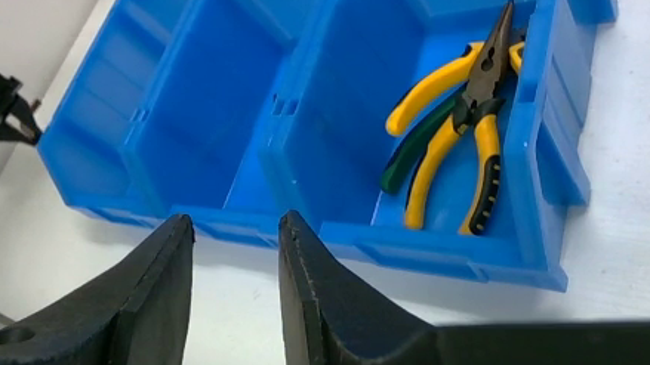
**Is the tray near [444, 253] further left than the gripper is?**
Nope

